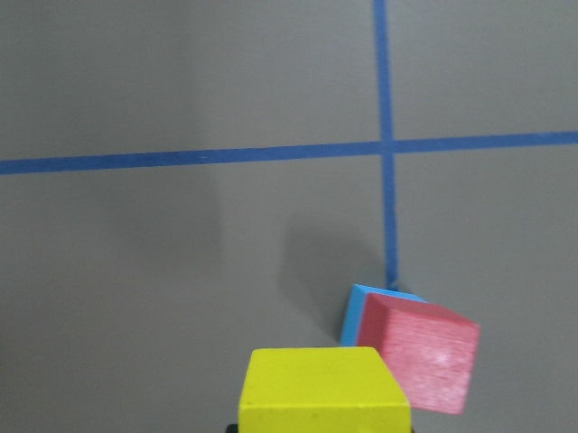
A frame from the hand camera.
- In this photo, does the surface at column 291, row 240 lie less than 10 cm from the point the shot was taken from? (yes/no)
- No.
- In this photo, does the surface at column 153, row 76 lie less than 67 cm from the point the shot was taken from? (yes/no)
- Yes.
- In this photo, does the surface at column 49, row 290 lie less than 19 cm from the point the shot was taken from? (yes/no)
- No.
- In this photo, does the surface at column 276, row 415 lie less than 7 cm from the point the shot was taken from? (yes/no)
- No.
